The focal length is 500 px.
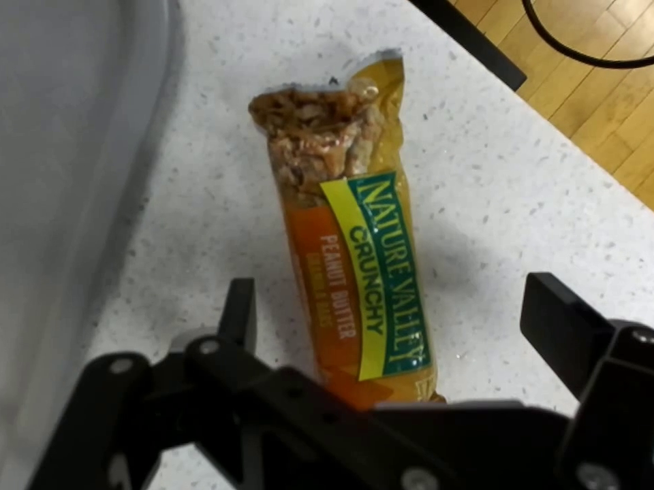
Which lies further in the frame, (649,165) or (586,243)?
(649,165)

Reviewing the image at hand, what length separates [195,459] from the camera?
197 millimetres

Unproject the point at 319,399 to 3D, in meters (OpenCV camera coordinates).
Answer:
(-0.001, 0.027, 0.088)

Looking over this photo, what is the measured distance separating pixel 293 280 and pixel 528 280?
0.257 ft

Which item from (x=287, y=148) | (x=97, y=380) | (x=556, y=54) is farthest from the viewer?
(x=556, y=54)

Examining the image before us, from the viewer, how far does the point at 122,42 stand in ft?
0.523

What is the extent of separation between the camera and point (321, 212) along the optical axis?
0.150 meters

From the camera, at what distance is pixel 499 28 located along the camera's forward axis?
0.976 m

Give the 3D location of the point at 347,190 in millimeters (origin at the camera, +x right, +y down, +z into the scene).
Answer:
(6, -16, 147)

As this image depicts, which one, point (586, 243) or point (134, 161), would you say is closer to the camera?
point (134, 161)

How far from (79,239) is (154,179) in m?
0.032

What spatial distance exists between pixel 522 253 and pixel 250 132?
4.17 inches

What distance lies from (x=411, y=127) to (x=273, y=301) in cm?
7.9

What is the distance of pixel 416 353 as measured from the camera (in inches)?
6.40

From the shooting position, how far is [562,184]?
0.178m

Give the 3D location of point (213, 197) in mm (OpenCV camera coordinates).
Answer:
(-40, -17, 175)

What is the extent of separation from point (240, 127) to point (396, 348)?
0.297ft

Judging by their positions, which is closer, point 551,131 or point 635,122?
point 551,131

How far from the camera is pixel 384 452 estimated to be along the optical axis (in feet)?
0.246

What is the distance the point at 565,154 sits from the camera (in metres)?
0.176

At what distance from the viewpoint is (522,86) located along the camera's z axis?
3.300 ft

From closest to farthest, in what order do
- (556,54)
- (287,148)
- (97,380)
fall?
(97,380)
(287,148)
(556,54)
